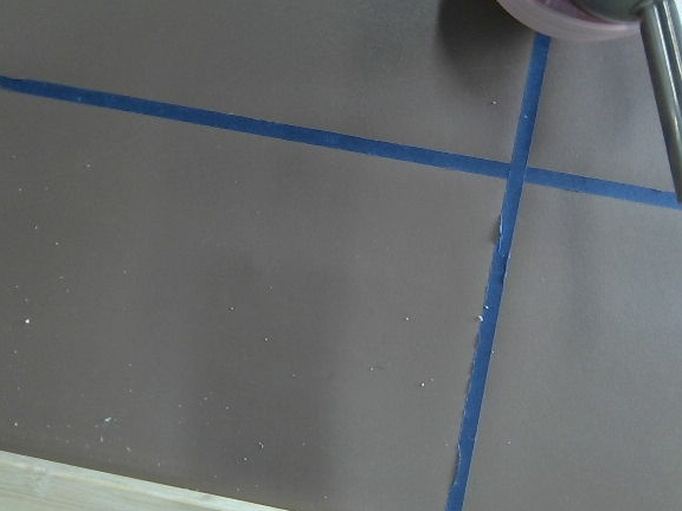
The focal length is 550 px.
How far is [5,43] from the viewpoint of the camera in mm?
364

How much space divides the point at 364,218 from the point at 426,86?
9.3 cm

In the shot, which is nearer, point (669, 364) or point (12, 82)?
point (669, 364)

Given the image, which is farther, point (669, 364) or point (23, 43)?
point (23, 43)

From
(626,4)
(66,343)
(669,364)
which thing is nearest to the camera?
(626,4)

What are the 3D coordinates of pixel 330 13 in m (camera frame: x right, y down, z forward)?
(-0.006, -0.156, 0.352)

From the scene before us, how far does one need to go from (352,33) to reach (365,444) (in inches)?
10.36

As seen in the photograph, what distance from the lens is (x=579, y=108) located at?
34.3 centimetres

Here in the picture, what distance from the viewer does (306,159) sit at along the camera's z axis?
1.156ft

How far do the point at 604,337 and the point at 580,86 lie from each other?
159 millimetres

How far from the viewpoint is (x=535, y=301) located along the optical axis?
0.344m

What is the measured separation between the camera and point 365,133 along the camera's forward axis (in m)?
0.350

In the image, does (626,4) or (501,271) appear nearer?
(626,4)

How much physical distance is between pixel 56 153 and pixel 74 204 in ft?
0.117

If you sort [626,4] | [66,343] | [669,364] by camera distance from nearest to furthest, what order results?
1. [626,4]
2. [669,364]
3. [66,343]

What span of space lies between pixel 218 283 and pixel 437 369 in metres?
0.151

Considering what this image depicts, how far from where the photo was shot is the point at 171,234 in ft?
1.172

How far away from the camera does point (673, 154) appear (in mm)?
236

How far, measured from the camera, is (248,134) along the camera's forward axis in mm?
355

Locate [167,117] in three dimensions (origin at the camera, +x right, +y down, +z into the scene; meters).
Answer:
(-0.113, -0.090, 0.357)

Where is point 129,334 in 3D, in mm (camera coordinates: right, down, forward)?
(-137, 51, 359)

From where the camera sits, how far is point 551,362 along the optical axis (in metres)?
0.343

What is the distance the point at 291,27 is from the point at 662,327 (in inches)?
11.90
